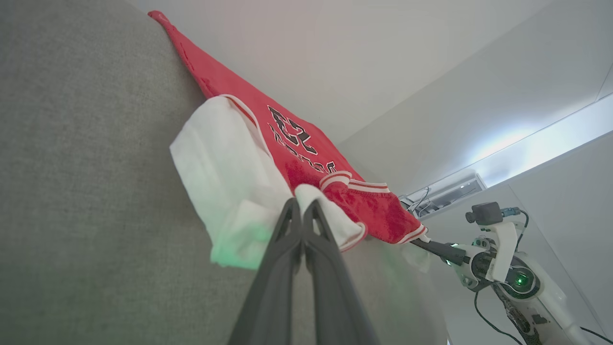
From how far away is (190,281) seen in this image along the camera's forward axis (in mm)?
157

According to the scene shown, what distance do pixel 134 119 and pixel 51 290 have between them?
128 millimetres

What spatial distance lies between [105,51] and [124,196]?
145 mm

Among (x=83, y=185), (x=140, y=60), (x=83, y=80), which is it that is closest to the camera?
(x=83, y=185)

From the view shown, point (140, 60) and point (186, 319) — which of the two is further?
point (140, 60)

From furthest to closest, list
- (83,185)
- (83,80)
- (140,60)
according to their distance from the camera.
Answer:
(140,60)
(83,80)
(83,185)

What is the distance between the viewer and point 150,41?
0.837 ft

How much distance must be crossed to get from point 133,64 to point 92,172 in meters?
0.127

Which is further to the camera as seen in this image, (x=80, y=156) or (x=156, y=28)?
(x=156, y=28)

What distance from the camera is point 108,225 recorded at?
0.451 feet

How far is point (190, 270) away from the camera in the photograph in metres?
0.160

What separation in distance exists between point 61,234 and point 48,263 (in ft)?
0.051

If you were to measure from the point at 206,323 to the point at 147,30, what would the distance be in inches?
12.05

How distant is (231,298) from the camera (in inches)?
6.79

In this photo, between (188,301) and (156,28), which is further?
(156,28)

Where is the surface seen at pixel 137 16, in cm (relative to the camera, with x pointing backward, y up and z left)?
(-26.5, 17.8, 19.6)

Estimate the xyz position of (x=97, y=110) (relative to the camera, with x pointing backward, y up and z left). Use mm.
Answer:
(-168, 42, 151)

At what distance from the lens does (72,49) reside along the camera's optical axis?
0.585ft

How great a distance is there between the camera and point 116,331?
0.389 feet

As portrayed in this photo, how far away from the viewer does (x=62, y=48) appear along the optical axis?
172 mm

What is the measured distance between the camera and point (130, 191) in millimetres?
157

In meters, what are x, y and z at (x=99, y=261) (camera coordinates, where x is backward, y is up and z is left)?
(-0.127, -0.052, 0.114)
